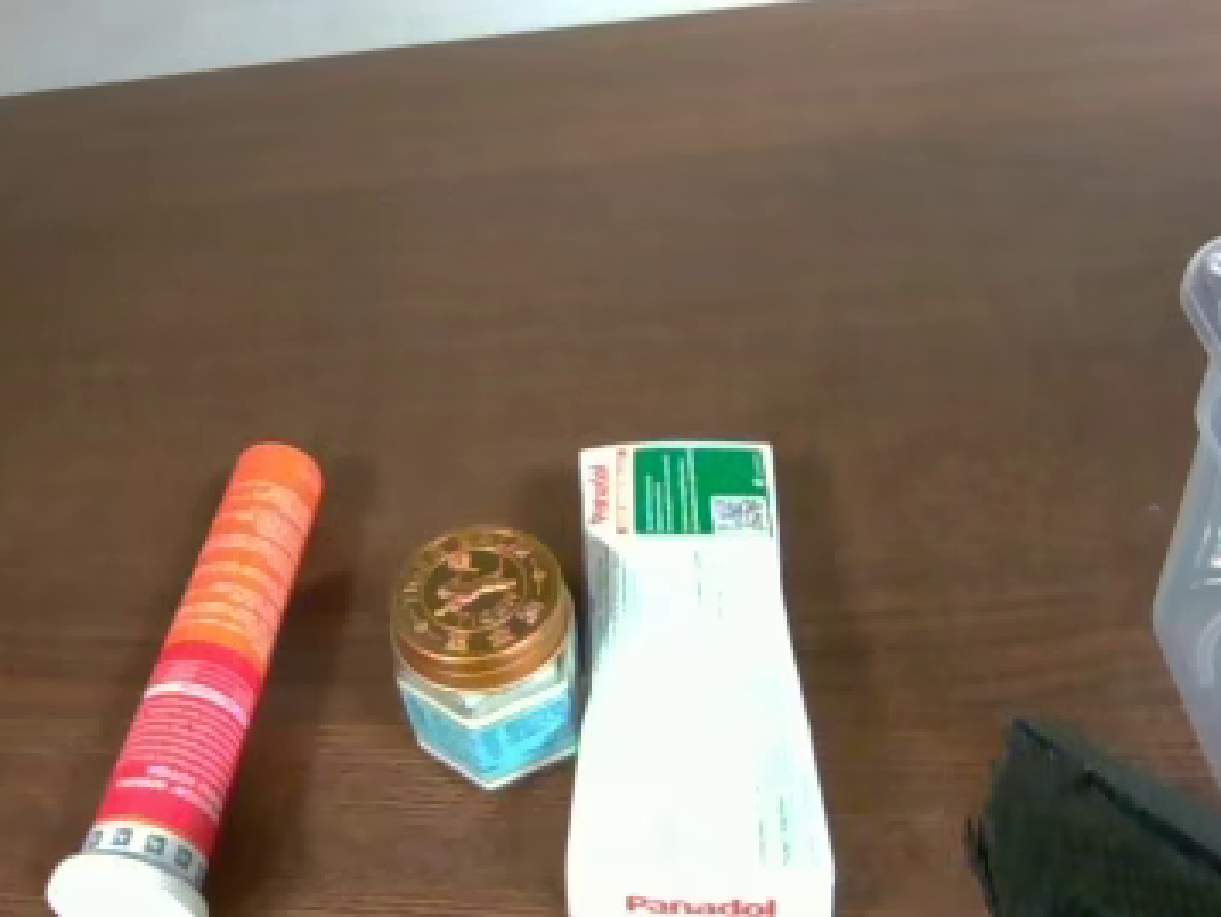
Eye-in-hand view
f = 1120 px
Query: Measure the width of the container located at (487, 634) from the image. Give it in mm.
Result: Something like 39 mm.
